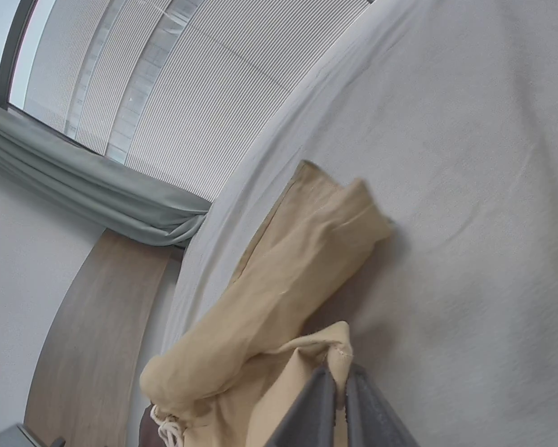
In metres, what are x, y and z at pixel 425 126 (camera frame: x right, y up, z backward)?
(0.100, 0.073, -0.138)

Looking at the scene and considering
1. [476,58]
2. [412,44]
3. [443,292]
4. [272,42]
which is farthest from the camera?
[272,42]

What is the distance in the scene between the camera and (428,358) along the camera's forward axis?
0.249 feet

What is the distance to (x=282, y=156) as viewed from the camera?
432 millimetres

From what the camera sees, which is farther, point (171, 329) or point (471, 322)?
point (171, 329)

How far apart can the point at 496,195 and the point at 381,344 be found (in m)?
0.09

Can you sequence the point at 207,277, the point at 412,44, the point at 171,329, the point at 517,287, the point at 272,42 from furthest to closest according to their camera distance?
the point at 272,42
the point at 171,329
the point at 207,277
the point at 412,44
the point at 517,287

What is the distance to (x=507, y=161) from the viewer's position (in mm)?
75

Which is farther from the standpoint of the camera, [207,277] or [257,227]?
[207,277]

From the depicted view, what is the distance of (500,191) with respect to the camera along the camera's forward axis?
0.07m

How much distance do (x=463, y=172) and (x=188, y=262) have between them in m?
1.11

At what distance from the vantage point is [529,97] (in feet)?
0.23

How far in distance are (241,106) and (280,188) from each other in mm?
907

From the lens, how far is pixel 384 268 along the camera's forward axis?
0.12 m

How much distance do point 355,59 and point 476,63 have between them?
31.2cm

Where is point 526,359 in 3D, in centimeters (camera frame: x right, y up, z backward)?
(8.2, -4.7, -4.1)

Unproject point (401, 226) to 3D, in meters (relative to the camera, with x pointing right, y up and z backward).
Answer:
(0.070, -0.001, -0.121)

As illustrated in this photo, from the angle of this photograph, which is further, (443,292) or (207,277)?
(207,277)

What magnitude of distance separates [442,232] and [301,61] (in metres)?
1.14

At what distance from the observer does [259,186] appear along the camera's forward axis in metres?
0.47

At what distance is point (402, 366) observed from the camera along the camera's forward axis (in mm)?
85

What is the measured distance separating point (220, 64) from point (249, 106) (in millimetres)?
236

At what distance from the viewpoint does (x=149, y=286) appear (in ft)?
3.56
